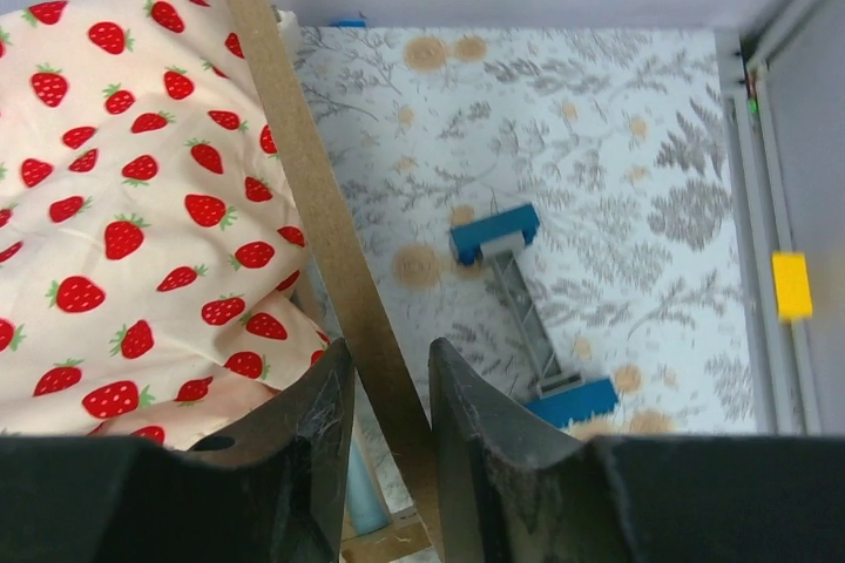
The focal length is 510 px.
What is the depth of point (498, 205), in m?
0.409
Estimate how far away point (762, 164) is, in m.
0.424
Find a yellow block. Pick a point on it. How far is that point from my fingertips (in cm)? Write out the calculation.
Where the fingertips would meet: pixel (391, 349), depth ≈ 14.9 cm
Yellow block: pixel (795, 307), depth ≈ 38.9 cm
Forward = object depth - fingertip depth = 38.9 - 14.9 = 24.0 cm
Right of the fingertips ≈ 31.2 cm
Down from the fingertips ≈ -0.2 cm
Total distance = sqrt(forward^2 + right^2 + down^2) = sqrt(24.0^2 + 31.2^2 + (-0.2)^2) = 39.4 cm
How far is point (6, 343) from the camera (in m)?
0.194
